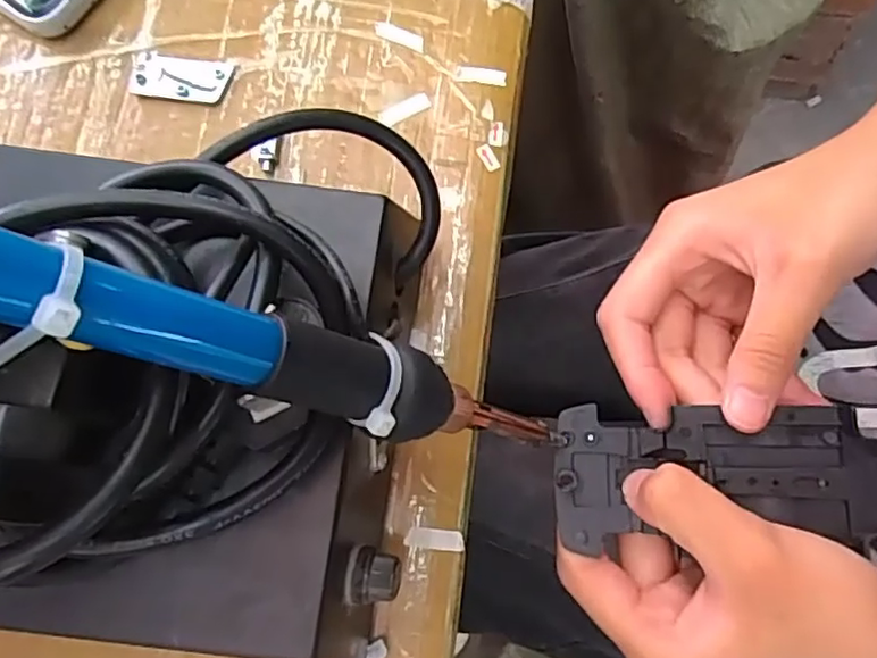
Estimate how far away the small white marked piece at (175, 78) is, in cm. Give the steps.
Edge pixels: (131, 73), (230, 85)
Real size ≈ 3.7 cm
Size in pixels = √((230 − 131)² + (85 − 73)²) = 100 px
Focal length ≈ 690 px
Distance from the camera = focal length × real size ÷ size in pixels = 690 × 3.7 ÷ 100 = 25.5 cm
